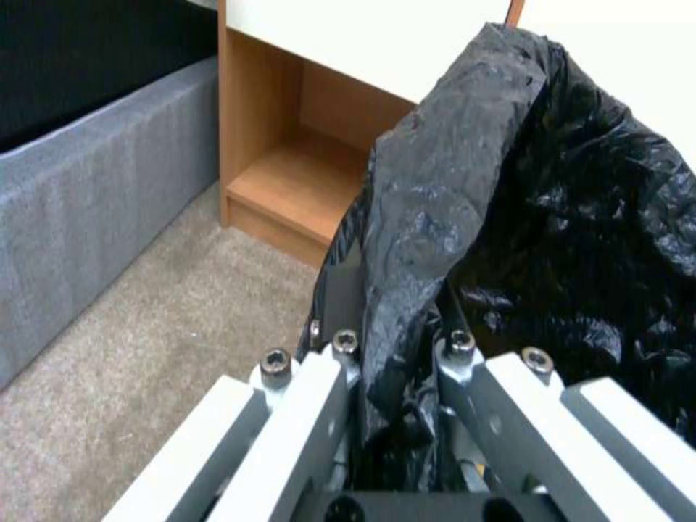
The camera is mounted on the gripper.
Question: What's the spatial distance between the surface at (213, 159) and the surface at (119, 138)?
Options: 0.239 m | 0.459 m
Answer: 0.239 m

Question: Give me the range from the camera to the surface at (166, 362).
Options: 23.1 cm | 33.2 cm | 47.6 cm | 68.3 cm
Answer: 47.6 cm

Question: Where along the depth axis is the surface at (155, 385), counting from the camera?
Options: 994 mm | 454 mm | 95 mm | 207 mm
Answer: 454 mm

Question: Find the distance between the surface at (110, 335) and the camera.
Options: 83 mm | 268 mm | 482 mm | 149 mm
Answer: 482 mm

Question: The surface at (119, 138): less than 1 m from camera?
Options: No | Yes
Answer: Yes

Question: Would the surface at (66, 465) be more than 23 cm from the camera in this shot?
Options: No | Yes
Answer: Yes

